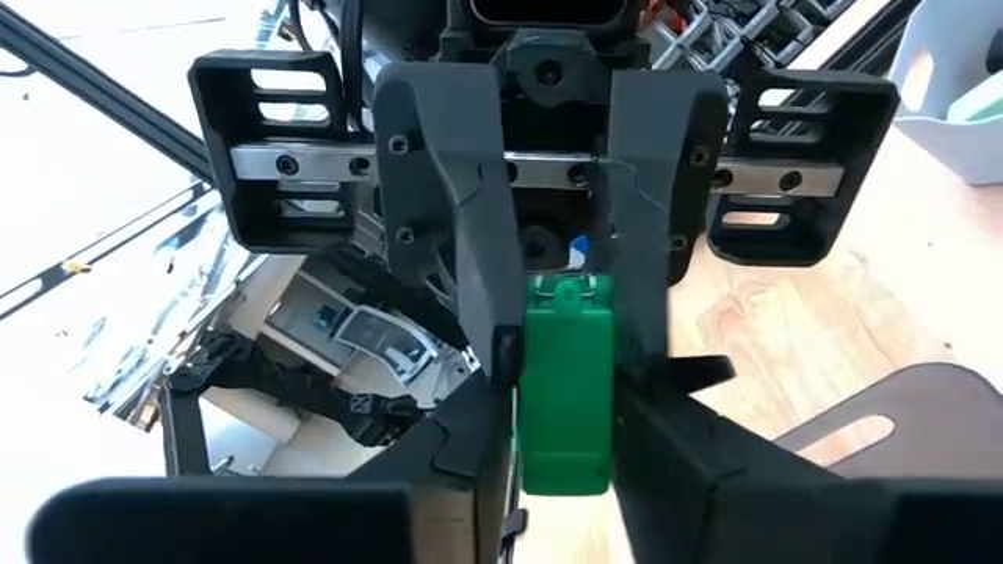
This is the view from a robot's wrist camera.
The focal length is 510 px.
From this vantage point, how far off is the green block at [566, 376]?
88mm

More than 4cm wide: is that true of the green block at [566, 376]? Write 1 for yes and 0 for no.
0

